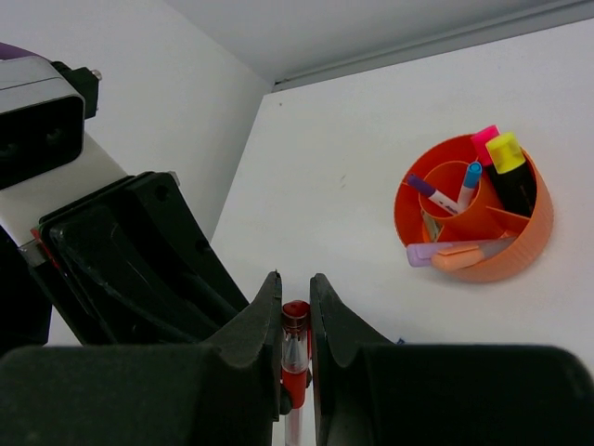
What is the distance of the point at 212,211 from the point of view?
96.1cm

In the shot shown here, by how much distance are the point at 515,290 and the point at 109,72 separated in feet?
2.745

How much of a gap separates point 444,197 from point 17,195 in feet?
1.138

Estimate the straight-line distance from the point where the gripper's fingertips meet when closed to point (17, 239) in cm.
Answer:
11.8

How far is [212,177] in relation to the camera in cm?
94.9

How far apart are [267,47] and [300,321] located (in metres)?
0.856

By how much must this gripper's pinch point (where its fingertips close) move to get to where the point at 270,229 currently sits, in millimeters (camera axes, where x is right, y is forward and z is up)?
(-63, 577, 17)

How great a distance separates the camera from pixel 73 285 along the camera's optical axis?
0.157 metres

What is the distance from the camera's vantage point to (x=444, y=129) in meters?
0.524

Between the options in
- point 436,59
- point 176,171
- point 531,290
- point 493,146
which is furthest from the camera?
point 176,171

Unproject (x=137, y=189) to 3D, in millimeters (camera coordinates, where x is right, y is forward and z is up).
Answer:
(-76, 166, 18)

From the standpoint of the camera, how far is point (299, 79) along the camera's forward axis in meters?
0.873

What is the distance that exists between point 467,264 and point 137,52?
803mm

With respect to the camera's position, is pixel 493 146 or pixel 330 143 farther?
pixel 330 143

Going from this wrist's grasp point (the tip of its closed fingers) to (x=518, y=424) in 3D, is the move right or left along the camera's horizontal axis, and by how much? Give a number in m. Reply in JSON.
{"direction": "right", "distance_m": 0.021}

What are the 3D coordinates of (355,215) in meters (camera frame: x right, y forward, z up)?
(0.082, 0.589, 0.020)

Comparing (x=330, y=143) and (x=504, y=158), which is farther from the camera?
(x=330, y=143)

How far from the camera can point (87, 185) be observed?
0.560ft

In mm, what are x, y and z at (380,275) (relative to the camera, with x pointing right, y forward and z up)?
(110, 520, -68)

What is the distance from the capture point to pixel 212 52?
90.3 centimetres

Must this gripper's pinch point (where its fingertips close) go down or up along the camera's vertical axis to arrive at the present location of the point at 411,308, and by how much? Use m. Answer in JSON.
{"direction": "down", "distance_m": 0.083}

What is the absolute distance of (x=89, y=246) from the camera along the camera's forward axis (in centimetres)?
14.7

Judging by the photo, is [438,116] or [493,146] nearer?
[493,146]

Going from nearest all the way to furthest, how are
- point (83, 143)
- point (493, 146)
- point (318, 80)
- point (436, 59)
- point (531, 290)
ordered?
point (83, 143) → point (493, 146) → point (531, 290) → point (436, 59) → point (318, 80)

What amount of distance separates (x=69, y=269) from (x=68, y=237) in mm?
20

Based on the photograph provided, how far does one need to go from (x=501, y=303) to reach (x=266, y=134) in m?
0.617

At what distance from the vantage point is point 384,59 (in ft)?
2.248
